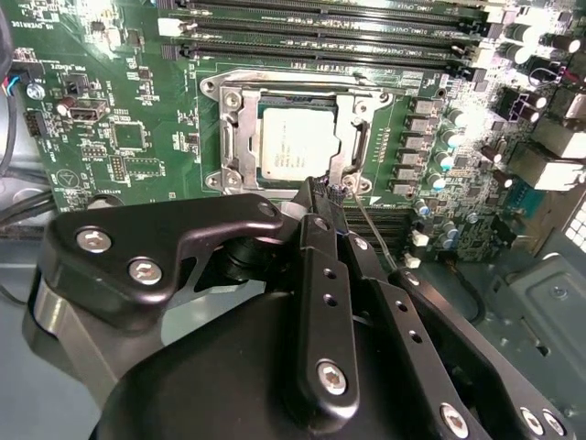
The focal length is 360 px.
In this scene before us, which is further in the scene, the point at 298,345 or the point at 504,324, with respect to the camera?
the point at 504,324

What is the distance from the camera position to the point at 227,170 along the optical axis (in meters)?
0.210

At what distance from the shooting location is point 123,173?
212mm

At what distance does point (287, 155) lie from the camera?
204 mm

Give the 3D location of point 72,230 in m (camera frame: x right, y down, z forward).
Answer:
(-0.045, 0.003, 0.074)

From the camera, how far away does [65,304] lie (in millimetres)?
71

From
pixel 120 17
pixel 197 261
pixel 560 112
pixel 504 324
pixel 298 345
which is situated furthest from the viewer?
pixel 504 324

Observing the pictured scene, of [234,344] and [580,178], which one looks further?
[580,178]

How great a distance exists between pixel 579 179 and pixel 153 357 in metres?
0.236

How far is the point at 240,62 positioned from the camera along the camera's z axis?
181mm

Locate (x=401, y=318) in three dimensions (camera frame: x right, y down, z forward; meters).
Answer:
(0.027, 0.025, 0.089)

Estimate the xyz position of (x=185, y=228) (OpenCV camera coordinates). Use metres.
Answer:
(-0.026, 0.003, 0.089)

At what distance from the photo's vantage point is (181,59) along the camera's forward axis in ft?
0.588

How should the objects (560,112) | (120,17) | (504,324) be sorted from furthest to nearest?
(504,324)
(560,112)
(120,17)

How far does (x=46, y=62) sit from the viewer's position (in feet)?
0.575

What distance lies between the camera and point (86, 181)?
8.39 inches

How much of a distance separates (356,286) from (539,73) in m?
0.164

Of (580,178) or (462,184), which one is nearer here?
(580,178)

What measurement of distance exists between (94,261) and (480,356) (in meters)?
0.094

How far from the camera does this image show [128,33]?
17.1 cm

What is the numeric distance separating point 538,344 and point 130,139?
9.96 inches

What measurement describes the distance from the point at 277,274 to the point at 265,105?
0.109 metres

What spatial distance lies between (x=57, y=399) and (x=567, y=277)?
0.271 metres
